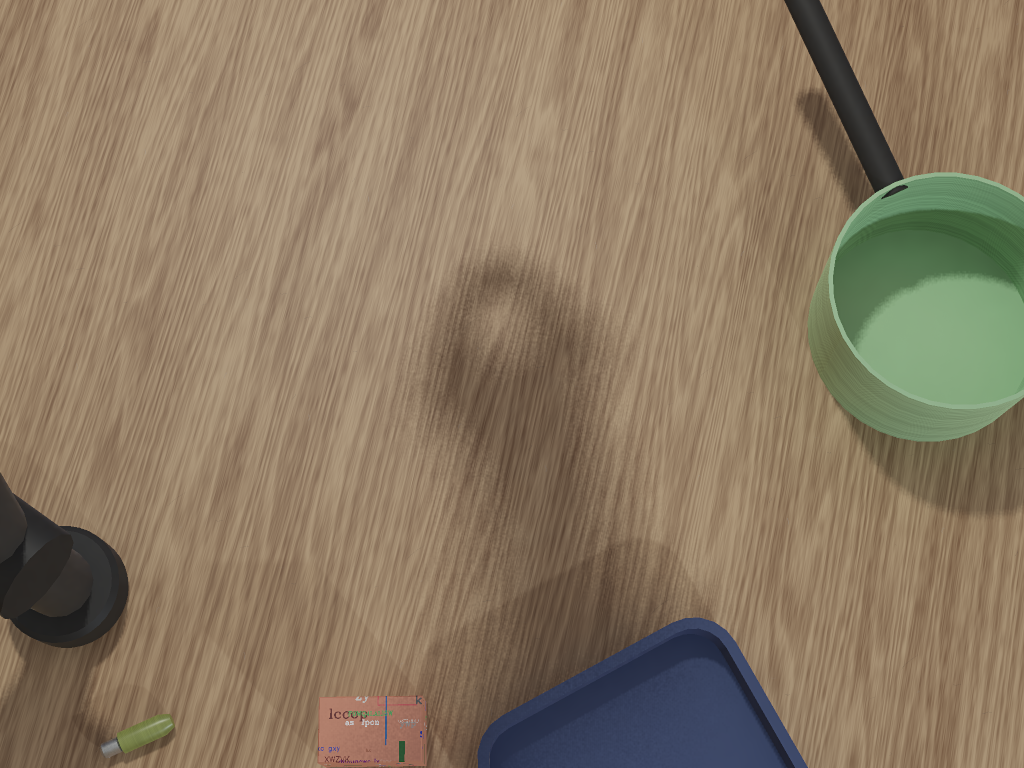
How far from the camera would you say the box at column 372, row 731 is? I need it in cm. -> ~102.4 cm
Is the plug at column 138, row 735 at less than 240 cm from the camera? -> yes
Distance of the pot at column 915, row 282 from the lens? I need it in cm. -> ~116.0 cm
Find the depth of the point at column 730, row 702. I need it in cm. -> ~107.4 cm
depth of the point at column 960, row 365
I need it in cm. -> ~114.1 cm
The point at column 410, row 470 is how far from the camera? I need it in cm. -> ~112.5 cm
